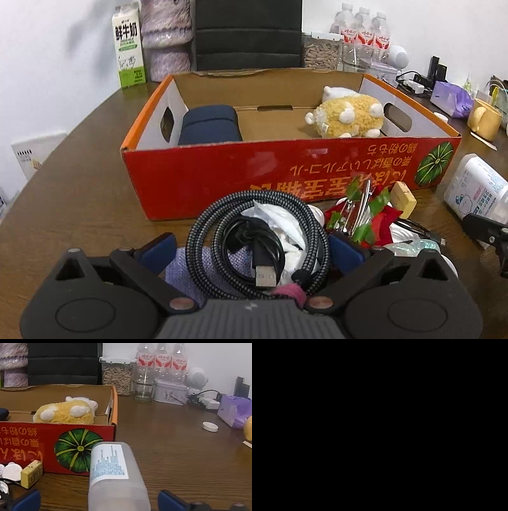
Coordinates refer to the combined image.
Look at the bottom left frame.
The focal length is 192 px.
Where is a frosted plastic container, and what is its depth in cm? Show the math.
Location: (115, 486)
Edge pixels: (88, 492), (147, 493)
Span in pixels = √((147 - 88)² + (493 - 492)²) = 59 px
Actual span ≈ 4.2 cm
Depth = focal length × actual span / span in pixels = 192 × 4.2 / 59 = 13.7 cm
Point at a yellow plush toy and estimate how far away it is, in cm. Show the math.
Location: (64, 414)
Edge pixels: (37, 409), (95, 411)
Span in pixels = √((95 - 37)² + (411 - 409)²) = 58 px
Actual span ≈ 10.1 cm
Depth = focal length × actual span / span in pixels = 192 × 10.1 / 58 = 33.4 cm
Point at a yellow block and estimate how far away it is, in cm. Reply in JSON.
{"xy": [31, 474], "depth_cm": 20.9}
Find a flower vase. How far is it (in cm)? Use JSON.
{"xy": [14, 358], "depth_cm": 59.8}
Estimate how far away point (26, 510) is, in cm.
10.8
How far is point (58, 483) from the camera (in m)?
0.23
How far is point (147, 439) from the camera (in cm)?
34.2
